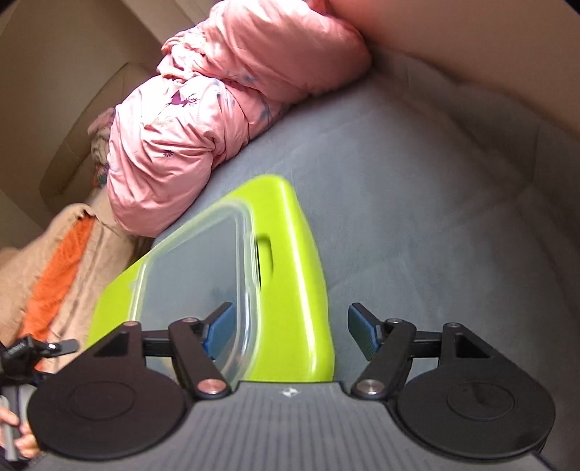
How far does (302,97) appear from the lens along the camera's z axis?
66.6cm

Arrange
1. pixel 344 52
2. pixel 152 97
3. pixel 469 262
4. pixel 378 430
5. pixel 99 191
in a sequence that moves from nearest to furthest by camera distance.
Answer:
pixel 378 430 < pixel 469 262 < pixel 344 52 < pixel 152 97 < pixel 99 191

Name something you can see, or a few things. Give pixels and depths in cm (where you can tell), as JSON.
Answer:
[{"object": "orange-and-tan cloth", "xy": [58, 275]}, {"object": "clear lid", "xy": [203, 275]}, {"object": "slot handle", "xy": [266, 261], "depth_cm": 16.5}]

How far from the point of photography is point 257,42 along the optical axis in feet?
1.611

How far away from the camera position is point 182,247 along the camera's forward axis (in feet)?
0.842

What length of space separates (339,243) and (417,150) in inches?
7.54

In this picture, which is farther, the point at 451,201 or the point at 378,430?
the point at 451,201

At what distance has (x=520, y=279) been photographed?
0.188 metres

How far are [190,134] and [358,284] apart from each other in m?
0.507

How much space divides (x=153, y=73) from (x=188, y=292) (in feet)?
6.169

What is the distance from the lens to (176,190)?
0.623m

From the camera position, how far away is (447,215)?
273mm

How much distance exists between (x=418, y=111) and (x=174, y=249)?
0.455 meters

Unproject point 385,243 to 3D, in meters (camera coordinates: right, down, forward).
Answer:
(0.106, -0.003, 0.299)

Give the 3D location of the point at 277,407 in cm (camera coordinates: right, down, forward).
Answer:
(-0.4, 3.6, 5.3)

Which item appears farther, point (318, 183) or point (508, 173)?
point (318, 183)

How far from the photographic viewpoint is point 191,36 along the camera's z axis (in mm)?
663

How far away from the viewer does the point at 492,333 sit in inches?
7.10
